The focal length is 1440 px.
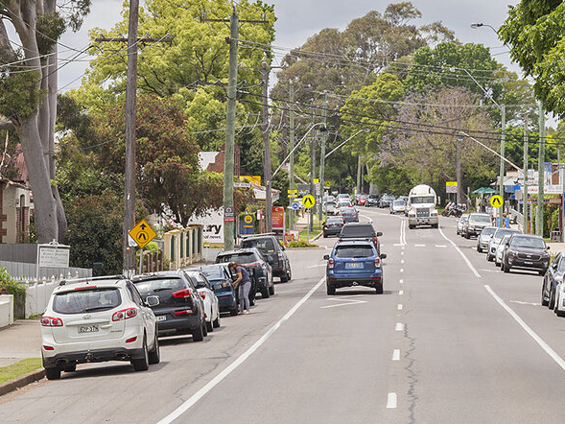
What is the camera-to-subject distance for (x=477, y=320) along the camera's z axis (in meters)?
37.8

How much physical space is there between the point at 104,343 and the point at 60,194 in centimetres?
3497

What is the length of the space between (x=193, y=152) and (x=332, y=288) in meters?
18.0

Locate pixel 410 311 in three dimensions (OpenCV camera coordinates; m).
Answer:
(3.64, 2.83, 40.90)

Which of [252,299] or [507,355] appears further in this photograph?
[252,299]

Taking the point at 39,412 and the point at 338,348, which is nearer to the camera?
the point at 39,412

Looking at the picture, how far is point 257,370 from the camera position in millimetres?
26192

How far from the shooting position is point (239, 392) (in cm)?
2286

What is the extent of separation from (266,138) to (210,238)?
8084 mm

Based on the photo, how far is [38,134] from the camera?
162 feet

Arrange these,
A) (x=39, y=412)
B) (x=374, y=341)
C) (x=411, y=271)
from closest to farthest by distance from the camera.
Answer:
(x=39, y=412)
(x=374, y=341)
(x=411, y=271)

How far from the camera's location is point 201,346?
106 ft

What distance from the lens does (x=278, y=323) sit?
37955mm

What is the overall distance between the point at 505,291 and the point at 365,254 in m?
6.18

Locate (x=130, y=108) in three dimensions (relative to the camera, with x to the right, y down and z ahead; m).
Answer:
(-4.09, -2.79, 39.23)

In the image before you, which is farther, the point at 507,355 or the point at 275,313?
the point at 275,313

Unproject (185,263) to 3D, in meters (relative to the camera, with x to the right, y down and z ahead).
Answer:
(-4.79, 2.55, 71.68)

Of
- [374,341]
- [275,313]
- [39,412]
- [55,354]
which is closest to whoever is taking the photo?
[39,412]

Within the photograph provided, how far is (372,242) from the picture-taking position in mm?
51549

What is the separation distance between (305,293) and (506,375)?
27138 millimetres

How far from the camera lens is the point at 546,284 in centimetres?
4496

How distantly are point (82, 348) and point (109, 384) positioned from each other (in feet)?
3.94

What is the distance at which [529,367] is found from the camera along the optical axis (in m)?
26.1
